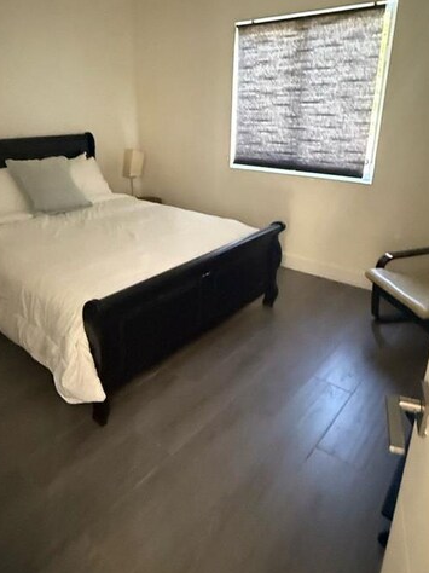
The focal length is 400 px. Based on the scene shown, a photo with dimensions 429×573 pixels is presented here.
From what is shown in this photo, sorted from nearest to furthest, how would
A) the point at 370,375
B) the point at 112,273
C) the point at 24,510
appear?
the point at 24,510 → the point at 112,273 → the point at 370,375

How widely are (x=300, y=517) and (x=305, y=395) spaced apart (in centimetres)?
67

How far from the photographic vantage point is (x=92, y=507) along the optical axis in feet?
5.14

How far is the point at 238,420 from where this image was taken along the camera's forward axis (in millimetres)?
2005

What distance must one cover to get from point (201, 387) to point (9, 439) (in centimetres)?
94

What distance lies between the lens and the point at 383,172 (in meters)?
2.94

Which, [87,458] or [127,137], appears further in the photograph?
[127,137]

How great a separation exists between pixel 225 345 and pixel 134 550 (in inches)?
50.1

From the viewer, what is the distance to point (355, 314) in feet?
9.75

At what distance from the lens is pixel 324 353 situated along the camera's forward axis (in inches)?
99.7

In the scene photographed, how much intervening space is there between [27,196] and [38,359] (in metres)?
1.48

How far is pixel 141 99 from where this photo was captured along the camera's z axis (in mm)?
3967

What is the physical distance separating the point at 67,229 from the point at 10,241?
0.37 meters

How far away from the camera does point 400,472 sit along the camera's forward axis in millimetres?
1597

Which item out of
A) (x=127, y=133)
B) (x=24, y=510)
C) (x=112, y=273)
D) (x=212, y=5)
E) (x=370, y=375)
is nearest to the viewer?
(x=24, y=510)

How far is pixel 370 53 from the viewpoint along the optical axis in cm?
272

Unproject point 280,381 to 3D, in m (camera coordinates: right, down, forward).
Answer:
(0.34, 0.49, 2.28)

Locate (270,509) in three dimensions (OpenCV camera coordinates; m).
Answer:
(0.19, 0.81, 1.62)

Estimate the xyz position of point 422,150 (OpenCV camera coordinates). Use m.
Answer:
(1.39, -0.94, 2.76)

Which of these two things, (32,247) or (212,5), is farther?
(212,5)

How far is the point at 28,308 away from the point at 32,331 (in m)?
0.12

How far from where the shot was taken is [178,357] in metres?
2.42

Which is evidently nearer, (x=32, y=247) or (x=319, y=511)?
(x=319, y=511)
